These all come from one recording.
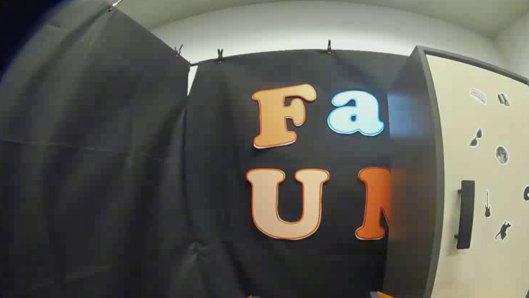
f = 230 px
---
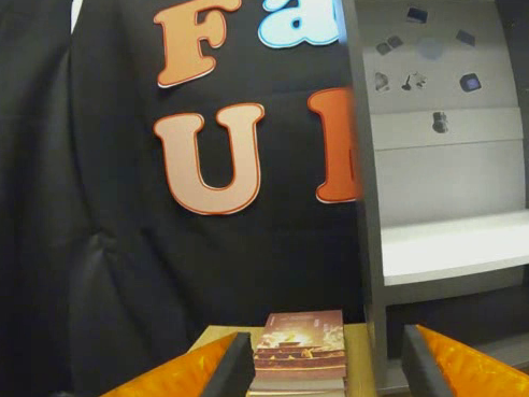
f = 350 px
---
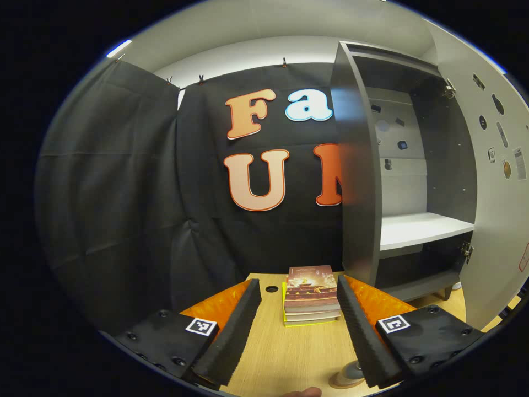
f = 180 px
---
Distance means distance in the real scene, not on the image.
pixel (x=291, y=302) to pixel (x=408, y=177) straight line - 68.3 cm
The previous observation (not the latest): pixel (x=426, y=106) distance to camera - 63.6 cm
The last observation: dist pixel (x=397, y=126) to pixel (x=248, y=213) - 85.1 cm
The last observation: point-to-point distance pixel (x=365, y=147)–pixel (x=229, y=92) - 93.7 cm
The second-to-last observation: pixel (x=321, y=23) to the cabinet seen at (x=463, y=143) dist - 55.3 cm
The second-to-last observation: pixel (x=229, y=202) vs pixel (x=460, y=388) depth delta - 86.2 cm
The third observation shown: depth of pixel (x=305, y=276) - 60.0 cm
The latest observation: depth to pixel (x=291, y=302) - 44.1 cm
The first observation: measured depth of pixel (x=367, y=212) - 79.2 cm
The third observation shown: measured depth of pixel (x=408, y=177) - 52.6 cm
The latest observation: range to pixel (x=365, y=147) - 32.6 cm
